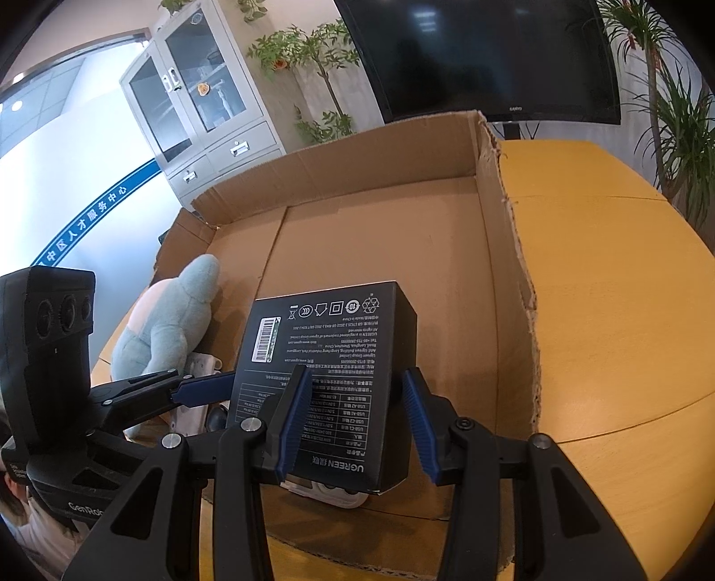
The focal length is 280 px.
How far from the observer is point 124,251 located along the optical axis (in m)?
1.014

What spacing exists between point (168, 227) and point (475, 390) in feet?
5.272

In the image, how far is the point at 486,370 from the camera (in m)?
0.171

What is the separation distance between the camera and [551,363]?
183mm

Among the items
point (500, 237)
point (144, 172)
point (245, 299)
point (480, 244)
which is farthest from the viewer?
point (144, 172)

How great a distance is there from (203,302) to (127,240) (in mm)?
1314

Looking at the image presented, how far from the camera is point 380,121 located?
3.494 ft

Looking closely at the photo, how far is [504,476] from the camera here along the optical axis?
0.208 ft

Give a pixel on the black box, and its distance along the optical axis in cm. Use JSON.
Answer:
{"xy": [331, 380], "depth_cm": 12.3}

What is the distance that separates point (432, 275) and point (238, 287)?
0.224 meters

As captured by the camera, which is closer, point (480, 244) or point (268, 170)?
point (480, 244)

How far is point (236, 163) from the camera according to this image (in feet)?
3.313

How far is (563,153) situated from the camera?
17.80 inches

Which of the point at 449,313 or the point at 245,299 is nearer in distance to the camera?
the point at 449,313

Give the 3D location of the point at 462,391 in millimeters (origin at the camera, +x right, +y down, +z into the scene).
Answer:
(74, 67, 171)

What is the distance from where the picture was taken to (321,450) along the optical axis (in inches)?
4.36

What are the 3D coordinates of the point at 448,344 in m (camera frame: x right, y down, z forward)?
(0.068, 0.037, 0.192)

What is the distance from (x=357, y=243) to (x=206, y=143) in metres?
1.141
